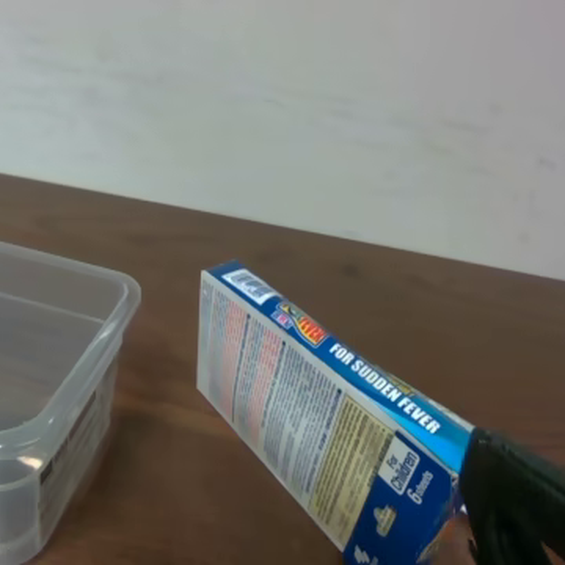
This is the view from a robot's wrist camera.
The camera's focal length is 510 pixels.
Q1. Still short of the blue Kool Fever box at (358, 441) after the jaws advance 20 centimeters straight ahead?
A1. no

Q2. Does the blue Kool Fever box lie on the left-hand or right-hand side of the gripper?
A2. right

